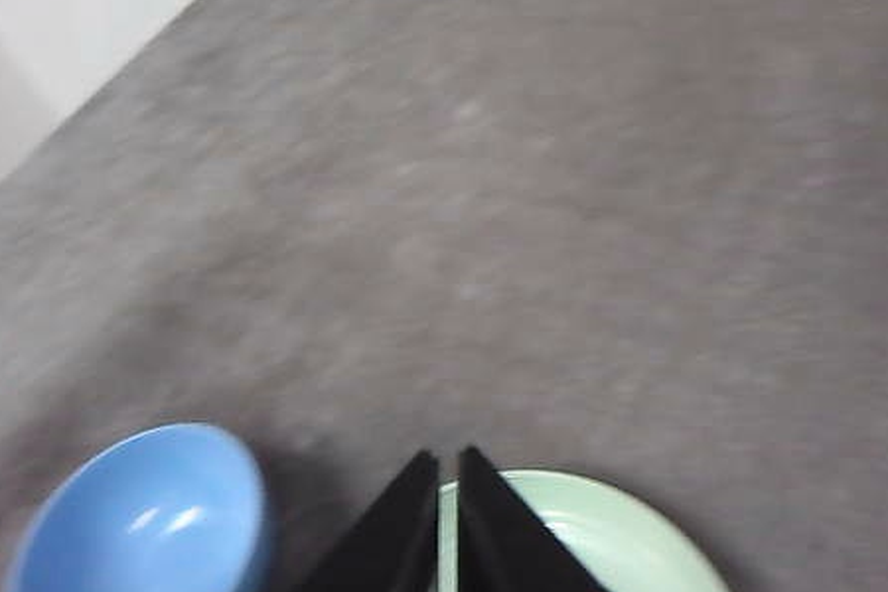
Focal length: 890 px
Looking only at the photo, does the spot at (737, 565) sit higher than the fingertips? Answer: No
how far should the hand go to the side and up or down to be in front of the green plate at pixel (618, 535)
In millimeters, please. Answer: Right: 78 millimeters; down: 187 millimeters
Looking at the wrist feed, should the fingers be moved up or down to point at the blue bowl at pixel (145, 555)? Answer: Down
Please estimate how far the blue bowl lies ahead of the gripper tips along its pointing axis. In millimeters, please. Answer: Approximately 291 millimeters
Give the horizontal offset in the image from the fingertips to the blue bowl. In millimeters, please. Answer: Left: 162 millimeters
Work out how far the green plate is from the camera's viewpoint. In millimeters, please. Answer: Approximately 402 millimeters
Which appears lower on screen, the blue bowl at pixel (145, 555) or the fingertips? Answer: The blue bowl at pixel (145, 555)
